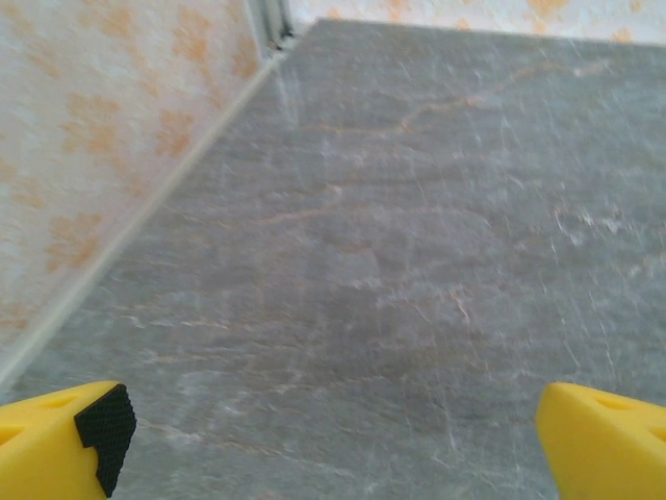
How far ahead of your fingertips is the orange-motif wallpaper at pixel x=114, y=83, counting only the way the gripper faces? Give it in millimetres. around 284 millimetres
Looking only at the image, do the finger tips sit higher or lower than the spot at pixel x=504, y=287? lower
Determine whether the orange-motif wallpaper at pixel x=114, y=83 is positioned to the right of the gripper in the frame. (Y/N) N
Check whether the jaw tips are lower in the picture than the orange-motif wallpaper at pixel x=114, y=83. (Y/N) Y
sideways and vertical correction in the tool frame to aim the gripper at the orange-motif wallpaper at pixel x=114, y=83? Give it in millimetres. 178 millimetres left, 51 millimetres up
